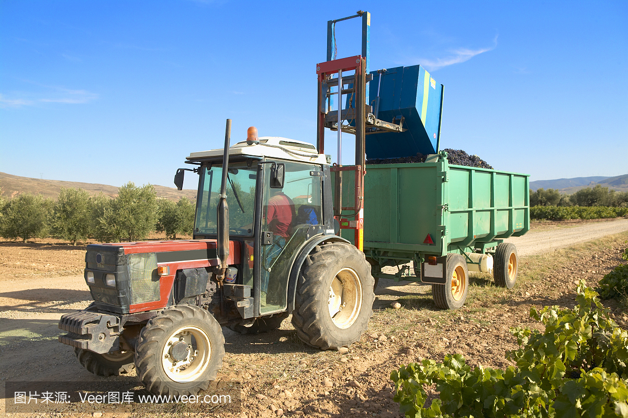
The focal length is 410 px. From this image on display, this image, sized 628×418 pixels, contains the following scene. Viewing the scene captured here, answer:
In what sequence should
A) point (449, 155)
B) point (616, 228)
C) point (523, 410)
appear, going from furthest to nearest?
1. point (616, 228)
2. point (449, 155)
3. point (523, 410)

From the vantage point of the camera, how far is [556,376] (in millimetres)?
2535

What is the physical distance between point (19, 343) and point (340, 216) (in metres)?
4.69

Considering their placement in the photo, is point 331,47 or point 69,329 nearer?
point 69,329

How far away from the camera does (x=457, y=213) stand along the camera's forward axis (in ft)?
22.6

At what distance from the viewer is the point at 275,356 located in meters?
4.83

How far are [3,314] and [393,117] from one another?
24.7 feet

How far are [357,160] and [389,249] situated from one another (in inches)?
65.9

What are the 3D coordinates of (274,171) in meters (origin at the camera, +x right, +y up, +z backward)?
(-0.40, 0.38, -4.17)

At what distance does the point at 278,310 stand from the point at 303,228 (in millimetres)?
1011

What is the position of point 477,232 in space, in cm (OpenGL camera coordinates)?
(297, -42, -746)

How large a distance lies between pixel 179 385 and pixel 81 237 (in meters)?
18.7

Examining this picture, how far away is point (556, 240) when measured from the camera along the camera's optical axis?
60.7 feet

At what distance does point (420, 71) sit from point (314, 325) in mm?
5084

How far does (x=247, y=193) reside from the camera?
4.48 meters

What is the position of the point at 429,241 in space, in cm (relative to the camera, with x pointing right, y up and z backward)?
(184, -52, -652)

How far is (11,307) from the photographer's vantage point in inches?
288

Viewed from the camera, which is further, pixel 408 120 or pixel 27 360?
pixel 408 120

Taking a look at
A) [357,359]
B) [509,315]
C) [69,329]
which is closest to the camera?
[69,329]

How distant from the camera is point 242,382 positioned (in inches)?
160

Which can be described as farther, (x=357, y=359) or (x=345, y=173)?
(x=345, y=173)

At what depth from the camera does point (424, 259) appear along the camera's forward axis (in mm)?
6711

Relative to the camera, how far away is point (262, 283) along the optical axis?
4.49 meters
